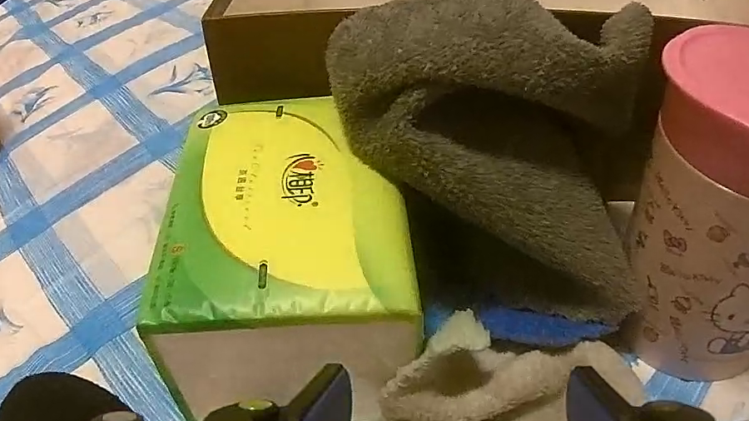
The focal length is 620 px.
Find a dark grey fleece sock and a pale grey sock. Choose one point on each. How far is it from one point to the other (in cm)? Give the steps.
Dark grey fleece sock: at (485, 133), depth ≈ 24.1 cm
Pale grey sock: at (468, 408), depth ≈ 23.1 cm
Offset across the image ≈ 10.6 cm
Depth offset = 24.1 - 23.1 = 1.0 cm
Straight-line distance = √(offset across the image² + depth offset²) = √(10.6² + 1.0²) = 10.6 cm
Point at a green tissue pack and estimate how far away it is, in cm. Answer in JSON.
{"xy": [277, 233], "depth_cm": 21.6}
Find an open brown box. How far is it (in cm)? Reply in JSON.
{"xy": [277, 50], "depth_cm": 27.7}
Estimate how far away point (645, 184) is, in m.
0.25
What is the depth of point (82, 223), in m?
0.33
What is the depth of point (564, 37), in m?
0.23
